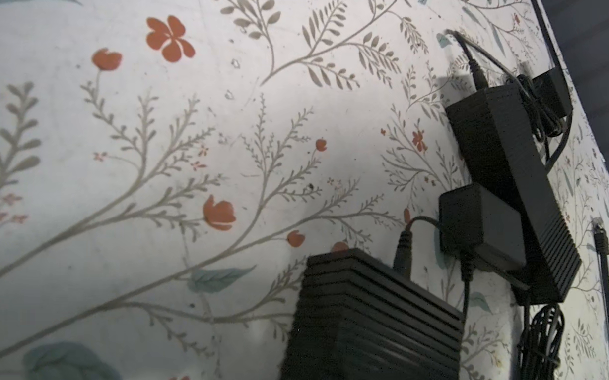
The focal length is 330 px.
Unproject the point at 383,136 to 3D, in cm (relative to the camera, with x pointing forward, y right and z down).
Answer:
(18.2, 4.4, -2.7)

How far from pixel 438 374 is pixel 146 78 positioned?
0.141 m

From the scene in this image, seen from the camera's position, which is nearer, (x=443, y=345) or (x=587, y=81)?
(x=443, y=345)

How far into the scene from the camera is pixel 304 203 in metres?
0.138

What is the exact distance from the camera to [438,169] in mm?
207

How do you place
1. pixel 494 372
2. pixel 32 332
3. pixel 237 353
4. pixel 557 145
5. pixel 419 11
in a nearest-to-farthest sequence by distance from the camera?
1. pixel 32 332
2. pixel 237 353
3. pixel 494 372
4. pixel 419 11
5. pixel 557 145

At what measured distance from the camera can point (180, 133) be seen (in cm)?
11.6

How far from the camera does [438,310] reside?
12.6 cm

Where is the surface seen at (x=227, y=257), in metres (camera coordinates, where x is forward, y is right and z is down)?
(0.113, -0.026, 0.022)

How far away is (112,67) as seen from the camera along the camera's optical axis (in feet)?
0.358

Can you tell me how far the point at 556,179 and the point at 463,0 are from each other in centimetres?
19.7

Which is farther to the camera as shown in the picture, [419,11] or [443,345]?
[419,11]

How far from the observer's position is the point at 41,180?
0.090m

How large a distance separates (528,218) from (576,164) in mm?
284

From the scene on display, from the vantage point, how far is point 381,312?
0.362ft

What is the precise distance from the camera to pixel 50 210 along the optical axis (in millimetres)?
89

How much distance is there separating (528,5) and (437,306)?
49.5 cm

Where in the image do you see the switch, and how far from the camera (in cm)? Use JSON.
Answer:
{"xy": [377, 324], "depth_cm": 10.7}
